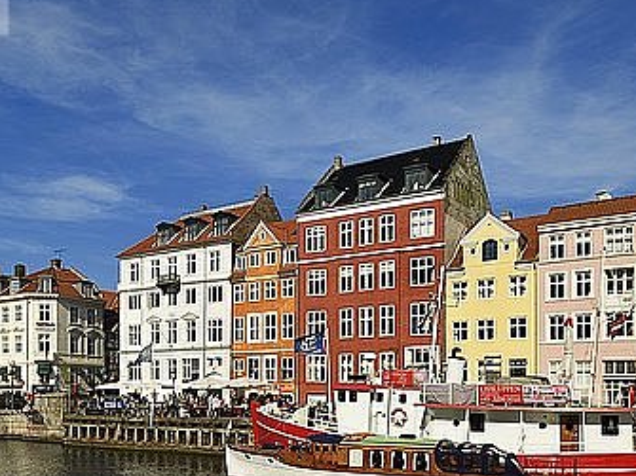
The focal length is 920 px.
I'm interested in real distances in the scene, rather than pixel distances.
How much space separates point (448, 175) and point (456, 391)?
77.6 ft

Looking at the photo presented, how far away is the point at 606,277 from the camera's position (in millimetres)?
57662

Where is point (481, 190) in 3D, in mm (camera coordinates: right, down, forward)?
(12506, -3613, 70772)

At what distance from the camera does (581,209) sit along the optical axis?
5984 centimetres

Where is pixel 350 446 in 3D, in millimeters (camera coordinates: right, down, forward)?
(1571, 10164, 44216)

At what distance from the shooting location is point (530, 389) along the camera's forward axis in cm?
4379

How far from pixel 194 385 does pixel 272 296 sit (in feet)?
31.5

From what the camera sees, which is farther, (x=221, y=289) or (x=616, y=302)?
(x=221, y=289)

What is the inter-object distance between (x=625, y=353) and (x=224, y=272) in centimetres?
3434

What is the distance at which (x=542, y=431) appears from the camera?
43.5 m

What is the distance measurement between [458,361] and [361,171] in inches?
1103

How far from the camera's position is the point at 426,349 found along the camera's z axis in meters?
63.4

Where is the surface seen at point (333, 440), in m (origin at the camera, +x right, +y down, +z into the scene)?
(0.77, 10.34, 46.25)

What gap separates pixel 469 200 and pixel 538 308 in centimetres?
1160

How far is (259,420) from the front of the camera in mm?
53252

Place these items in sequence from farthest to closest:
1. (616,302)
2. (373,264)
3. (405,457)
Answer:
(373,264) > (616,302) > (405,457)

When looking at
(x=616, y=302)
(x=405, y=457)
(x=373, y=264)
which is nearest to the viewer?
(x=405, y=457)

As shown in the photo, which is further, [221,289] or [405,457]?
[221,289]

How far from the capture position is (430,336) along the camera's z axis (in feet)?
207

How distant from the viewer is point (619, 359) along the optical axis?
187ft

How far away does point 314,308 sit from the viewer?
7067cm

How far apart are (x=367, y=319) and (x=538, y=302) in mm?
13139

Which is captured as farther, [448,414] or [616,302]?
[616,302]
